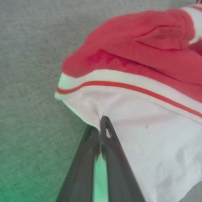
**Question:** How far apart are point <92, 89> and point <58, 182> in real space, point to point?
**Answer:** 72 mm

**Question:** How far apart are point <39, 66> and point <20, 79> in real space, point to point?
**Answer:** 16 mm

**Question:** How far apart are point <21, 130> and point <68, 19> in real space, point to point?
**Answer:** 95 mm

**Question:** Would you say point <39, 66> sits under 54 mm away from the camera? (yes/no)
**Answer:** no

